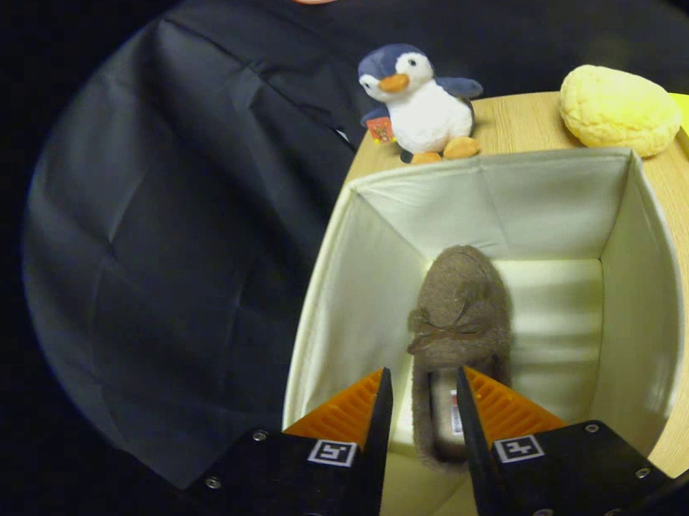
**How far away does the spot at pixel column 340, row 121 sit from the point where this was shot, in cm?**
77 cm.

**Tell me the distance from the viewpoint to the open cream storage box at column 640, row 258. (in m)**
0.08 m.

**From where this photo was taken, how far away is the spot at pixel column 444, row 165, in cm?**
15 cm.

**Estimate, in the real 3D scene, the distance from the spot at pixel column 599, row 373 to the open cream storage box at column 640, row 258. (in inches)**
5 in.

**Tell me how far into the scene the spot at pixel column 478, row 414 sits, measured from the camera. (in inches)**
3 in.

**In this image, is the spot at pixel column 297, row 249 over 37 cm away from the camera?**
Yes.

